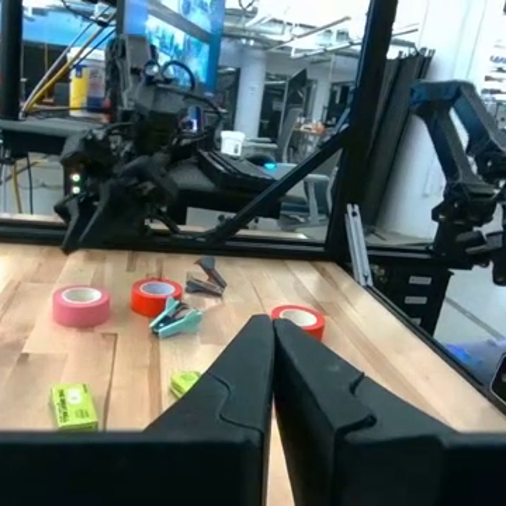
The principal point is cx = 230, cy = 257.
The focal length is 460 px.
- What are the camera-frame x, y, z coordinates of the teal staple remover, in centimeters? The axes are x right, y down, z forward.
= [-5.9, 7.2, 51.3]
